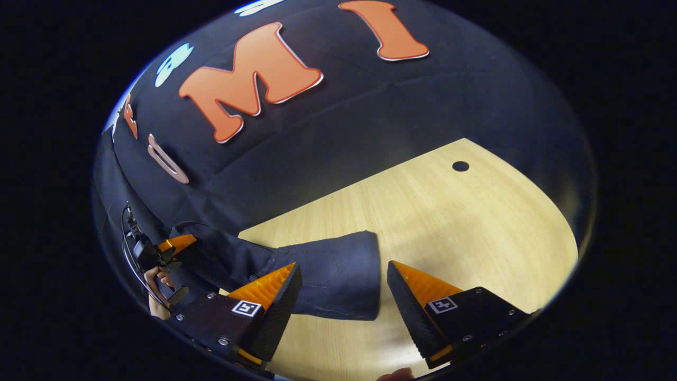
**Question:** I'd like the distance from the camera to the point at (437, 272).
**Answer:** About 25.4 cm.

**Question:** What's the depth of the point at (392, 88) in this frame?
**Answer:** About 35.4 cm.

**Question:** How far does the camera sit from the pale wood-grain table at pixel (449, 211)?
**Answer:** About 33.8 cm.

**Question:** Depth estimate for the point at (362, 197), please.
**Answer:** About 53.8 cm.

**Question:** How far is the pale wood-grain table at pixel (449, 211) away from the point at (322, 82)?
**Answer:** About 46.9 cm.

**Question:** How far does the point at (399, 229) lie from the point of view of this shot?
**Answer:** About 38.0 cm.

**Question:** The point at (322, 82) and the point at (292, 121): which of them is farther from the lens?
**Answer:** The point at (292, 121).

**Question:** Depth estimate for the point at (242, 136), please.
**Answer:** About 41.5 cm.

